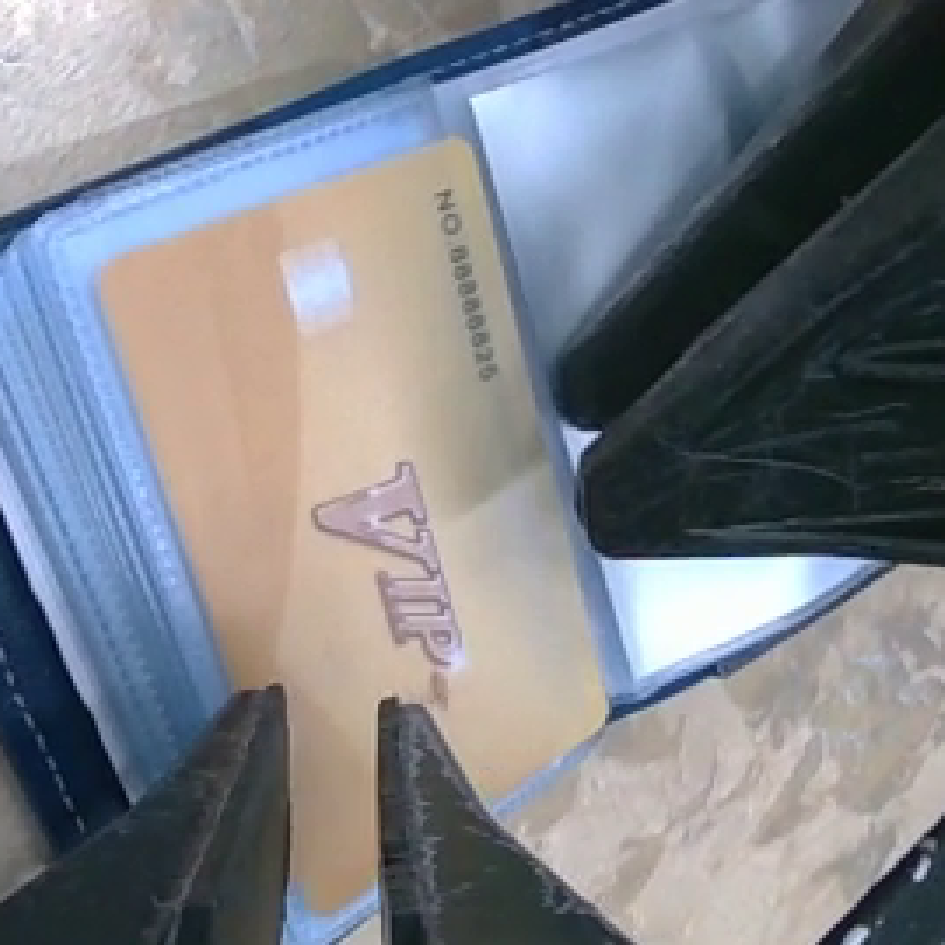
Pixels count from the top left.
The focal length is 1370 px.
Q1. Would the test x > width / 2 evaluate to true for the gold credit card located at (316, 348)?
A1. no

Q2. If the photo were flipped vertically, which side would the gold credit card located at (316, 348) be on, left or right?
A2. left

